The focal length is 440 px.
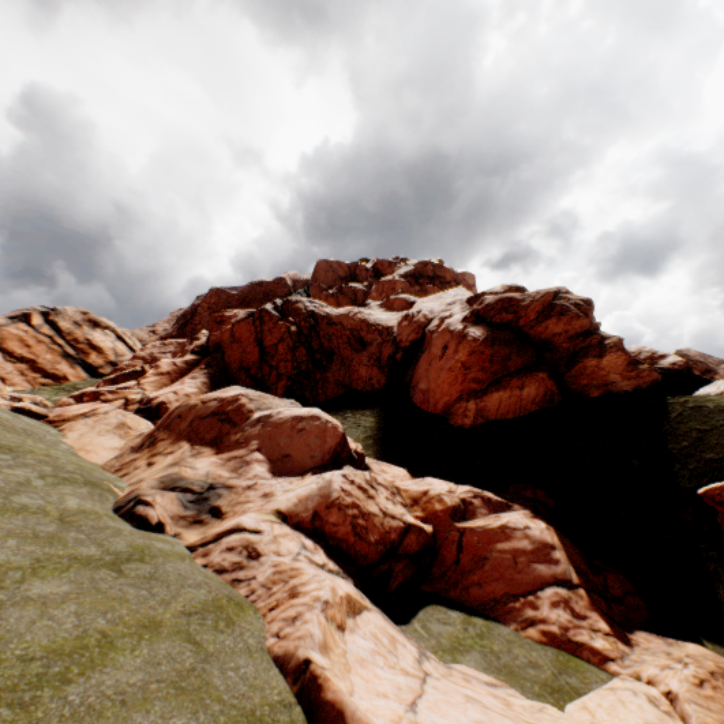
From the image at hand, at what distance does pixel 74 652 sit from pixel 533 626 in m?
14.5

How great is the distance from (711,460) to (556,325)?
38.9 ft

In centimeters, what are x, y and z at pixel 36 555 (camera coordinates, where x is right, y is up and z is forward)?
(-760, -453, 982)

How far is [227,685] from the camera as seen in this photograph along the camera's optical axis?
7644 mm

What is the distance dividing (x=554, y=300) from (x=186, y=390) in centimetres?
2887

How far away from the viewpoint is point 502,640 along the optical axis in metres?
14.7

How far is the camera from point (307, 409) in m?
20.6

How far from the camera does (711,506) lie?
64.7ft

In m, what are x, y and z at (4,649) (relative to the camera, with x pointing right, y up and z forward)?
(-5.96, -4.81, 6.93)

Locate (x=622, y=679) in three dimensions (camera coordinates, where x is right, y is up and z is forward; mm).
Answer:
(8143, -9958, 13264)

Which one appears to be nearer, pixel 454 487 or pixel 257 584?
pixel 257 584

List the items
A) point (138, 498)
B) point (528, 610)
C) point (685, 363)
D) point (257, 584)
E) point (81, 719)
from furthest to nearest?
point (685, 363), point (528, 610), point (138, 498), point (257, 584), point (81, 719)

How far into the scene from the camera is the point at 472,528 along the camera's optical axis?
18.6 meters

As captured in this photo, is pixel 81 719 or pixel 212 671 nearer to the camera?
pixel 81 719

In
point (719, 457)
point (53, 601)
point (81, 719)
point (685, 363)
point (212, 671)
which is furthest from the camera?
point (685, 363)

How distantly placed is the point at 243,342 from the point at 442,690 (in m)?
37.8

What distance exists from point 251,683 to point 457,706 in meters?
4.01

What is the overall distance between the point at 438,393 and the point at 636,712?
845 inches

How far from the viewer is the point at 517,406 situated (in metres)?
28.7

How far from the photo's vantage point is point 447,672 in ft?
39.0

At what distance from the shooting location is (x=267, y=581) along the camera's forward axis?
11532mm

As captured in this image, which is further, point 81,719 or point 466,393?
point 466,393

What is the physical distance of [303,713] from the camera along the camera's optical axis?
24.8 ft
